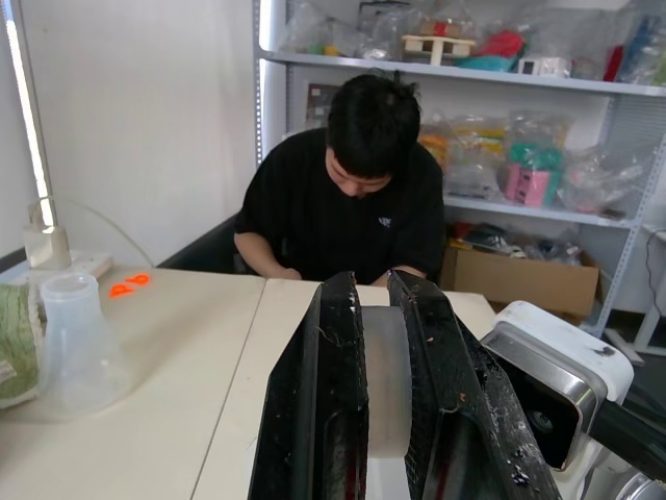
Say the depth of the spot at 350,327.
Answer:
72 mm.
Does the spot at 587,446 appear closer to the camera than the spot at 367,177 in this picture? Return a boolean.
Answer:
True
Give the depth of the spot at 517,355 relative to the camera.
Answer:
142 mm.
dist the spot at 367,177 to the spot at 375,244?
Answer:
226 mm.
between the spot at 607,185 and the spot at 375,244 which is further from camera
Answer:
The spot at 607,185.
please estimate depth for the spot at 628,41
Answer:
1439 mm.
